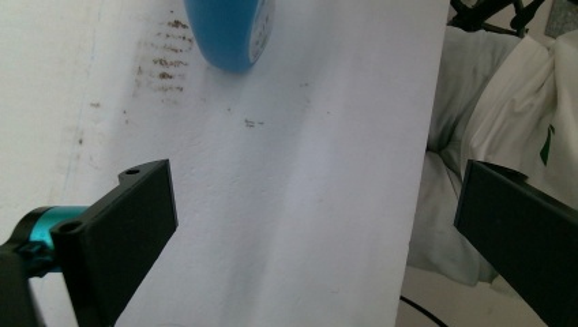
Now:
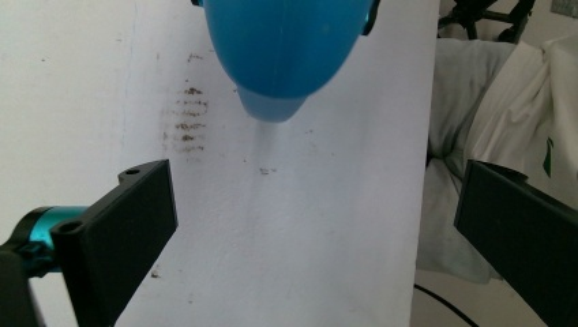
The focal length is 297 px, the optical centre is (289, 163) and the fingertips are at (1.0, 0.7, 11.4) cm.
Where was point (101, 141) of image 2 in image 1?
[63, 67]
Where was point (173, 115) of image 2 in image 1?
[152, 48]
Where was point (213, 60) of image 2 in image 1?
out of view
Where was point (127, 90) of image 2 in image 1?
[101, 13]
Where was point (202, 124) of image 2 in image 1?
[184, 62]
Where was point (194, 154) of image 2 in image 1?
[171, 95]
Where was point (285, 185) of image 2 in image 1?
[273, 142]
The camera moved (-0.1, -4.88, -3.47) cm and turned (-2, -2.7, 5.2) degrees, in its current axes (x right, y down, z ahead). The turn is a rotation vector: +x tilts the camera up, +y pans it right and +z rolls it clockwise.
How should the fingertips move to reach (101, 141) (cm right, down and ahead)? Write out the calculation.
In image 1: (63, 67)
Lens distortion: small
With the camera's turn undone = (63, 67) rotated by (2, 2.7, -5.2) degrees = (74, 79)
Parallax in y = 79 - 141 = -62 px
Pixels from centre = 79 - 163 = -84 px
Depth = (focal length * move down - pixels from centre * move ahead) / parallax = (297 * (-4.88) - (-84) * (-3.47)) / (-62) = (-1449.36 - 291.48) / (-62) = -1740.84 / (-62) = 28.1 cm
Right of the camera ≈ -17.9 cm
Down from the camera ≈ -2.2 cm
From the fingertips = (right, down, depth) - fingertips = (-17.9, -2.2, 28.1) - (1.0, 0.7, 11.4) = (-18.9, -2.9, 16.7) cm
Between the fingers? no
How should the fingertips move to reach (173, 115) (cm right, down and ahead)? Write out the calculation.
In image 1: (152, 48)
Lens distortion: small
With the camera's turn undone = (152, 48) rotated by (2, 2.7, -5.2) degrees = (157, 51)
Parallax in y = 51 - 115 = -64 px
Pixels from centre = 51 - 163 = -112 px
Depth = (focal length * move down - pixels from centre * move ahead) / parallax = (297 * (-4.88) - (-112) * (-3.47)) / (-64) = (-1449.36 - 388.64) / (-64) = -1838 / (-64) = 28.7 cm
Right of the camera = (x - centre x) * depth / focal length = (173 - 289) * 28.7 / 297 = -11.2 cm
Down from the camera = (y - centre y) * depth / focal length = (115 - 163) * 28.7 / 297 = -4.6 cm
From the fingertips = (right, down, depth) - fingertips = (-11.2, -4.6, 28.7) - (1.0, 0.7, 11.4) = (-12.2, -5.3, 17.3) cm
Between the fingers? no
